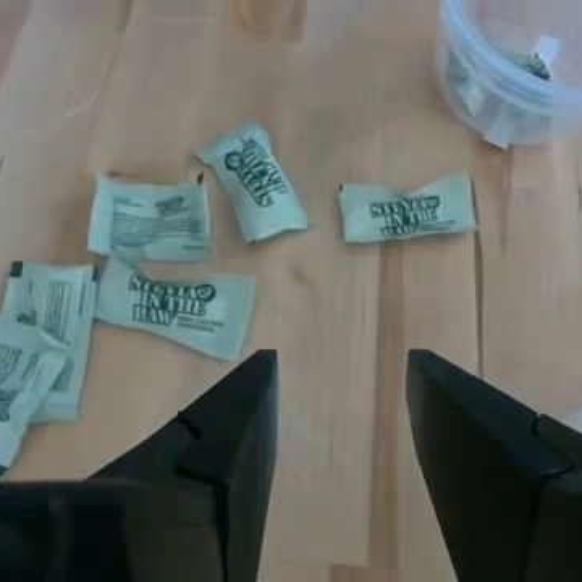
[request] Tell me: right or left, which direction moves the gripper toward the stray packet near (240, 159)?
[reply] left
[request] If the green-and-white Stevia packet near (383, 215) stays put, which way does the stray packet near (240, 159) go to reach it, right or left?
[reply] right
